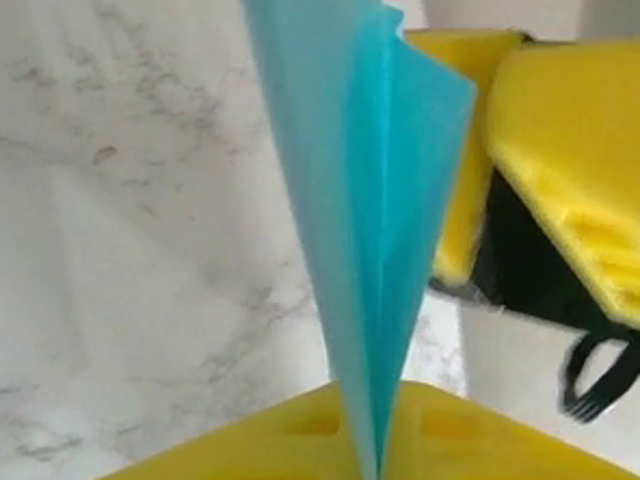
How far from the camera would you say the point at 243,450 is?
2.98 inches

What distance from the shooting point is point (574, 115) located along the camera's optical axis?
12.3 centimetres

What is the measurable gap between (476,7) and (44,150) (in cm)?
50.7

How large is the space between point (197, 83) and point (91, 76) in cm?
7.1

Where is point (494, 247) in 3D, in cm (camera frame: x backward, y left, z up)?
(-19.3, -4.0, -0.1)

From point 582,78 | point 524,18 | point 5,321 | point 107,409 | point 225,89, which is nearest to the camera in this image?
point 582,78

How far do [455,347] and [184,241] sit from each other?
1.232 feet

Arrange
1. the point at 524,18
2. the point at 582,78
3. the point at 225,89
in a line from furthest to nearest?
1. the point at 524,18
2. the point at 225,89
3. the point at 582,78

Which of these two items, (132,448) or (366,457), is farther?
(132,448)

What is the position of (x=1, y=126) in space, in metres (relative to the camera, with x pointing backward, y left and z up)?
(-0.286, 0.106, 0.038)

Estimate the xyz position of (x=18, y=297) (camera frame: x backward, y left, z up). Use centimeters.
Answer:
(-29.0, 10.0, -1.8)

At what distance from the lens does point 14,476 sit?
285mm

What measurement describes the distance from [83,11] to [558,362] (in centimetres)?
53.5

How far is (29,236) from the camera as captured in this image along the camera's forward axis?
0.296 meters

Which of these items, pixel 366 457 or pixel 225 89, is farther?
pixel 225 89

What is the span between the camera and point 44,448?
297 millimetres

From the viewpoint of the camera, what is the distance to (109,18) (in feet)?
1.110

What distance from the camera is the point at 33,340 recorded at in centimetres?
29.5

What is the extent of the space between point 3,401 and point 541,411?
0.552 metres

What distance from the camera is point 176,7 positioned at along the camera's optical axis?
1.246 feet

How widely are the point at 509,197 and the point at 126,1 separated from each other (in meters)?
0.219

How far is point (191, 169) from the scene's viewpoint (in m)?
0.383
